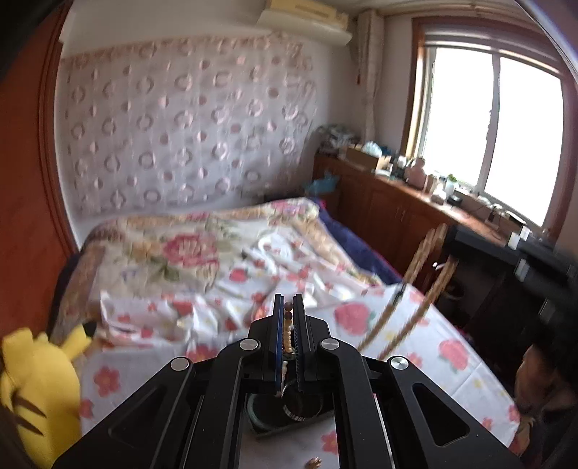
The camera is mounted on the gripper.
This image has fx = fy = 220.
- So how far away from us is the surface at (205, 227) in this picture in meters?
- 1.13 meters
- So how far away from us is the surface at (234, 92) in this picture in meters?
- 1.48 meters
- So how far away from us is the surface at (284, 190) in this picture in meters?
- 2.15 meters
- So how far away from us is the surface at (370, 182) in this picture in meters?
- 1.60 meters
- So how far away from us is the surface at (112, 249) in this picture in meters?
- 0.80 meters
